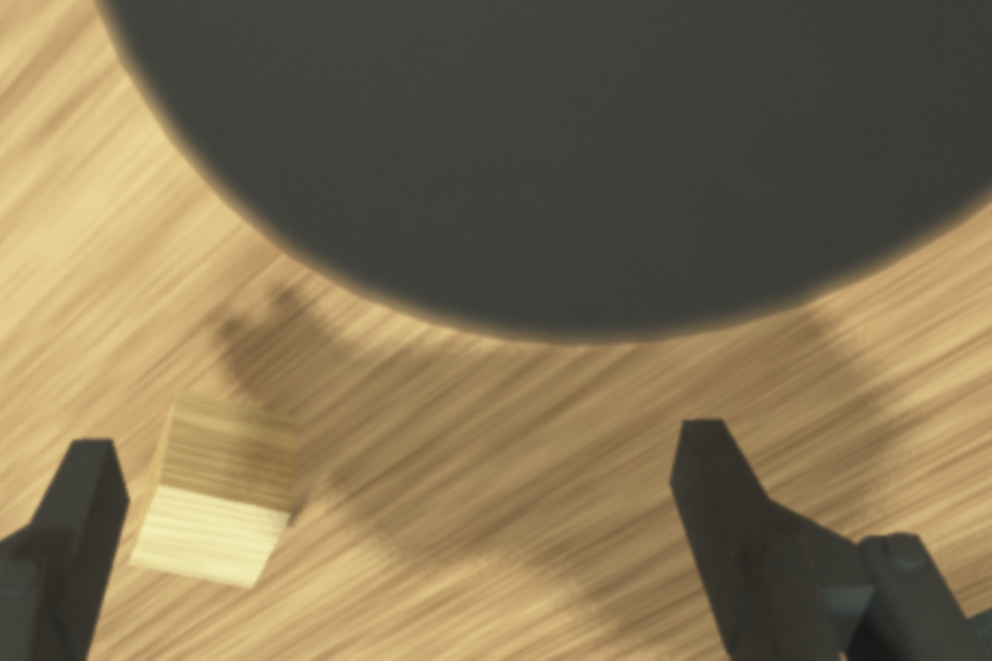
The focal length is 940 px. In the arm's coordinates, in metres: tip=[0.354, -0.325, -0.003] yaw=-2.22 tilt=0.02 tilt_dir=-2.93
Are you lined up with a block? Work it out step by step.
Block: pixel (216, 490)
Where the gripper would land: (383, 173)
Offset right in the image: about -0.043 m
Offset up in the image: about -0.068 m
Image right, in the arm's axes = (cos(yaw), sin(yaw)) = (cos(-2.22), sin(-2.22)) = (-0.605, -0.797)
Image up, in the arm's axes = (-sin(yaw), cos(yaw)) = (0.797, -0.605)
Move = offset right * image right + offset up * image up = -0.043 * (-0.605, -0.797) + (-0.068) * (0.797, -0.605) = (-0.028, 0.075) m
Goal = tip + move = (0.354, -0.325) + (-0.028, 0.075) = (0.326, -0.250) m
Distance to move = sqrt((-0.028)^2 + 0.075^2) = 0.080 m
Lined up (within 0.02 m)? 0.080 >= 0.02, so no
